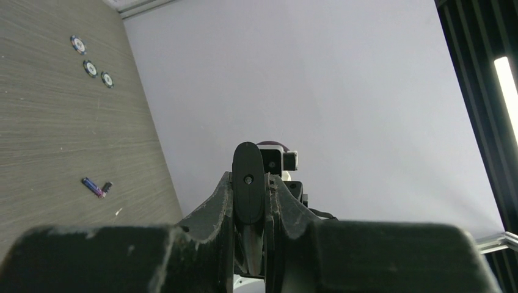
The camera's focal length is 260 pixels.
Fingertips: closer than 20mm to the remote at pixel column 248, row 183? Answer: No
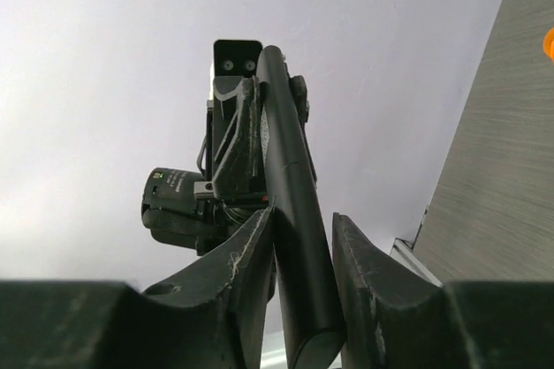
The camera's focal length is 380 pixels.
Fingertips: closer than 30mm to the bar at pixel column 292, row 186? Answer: Yes
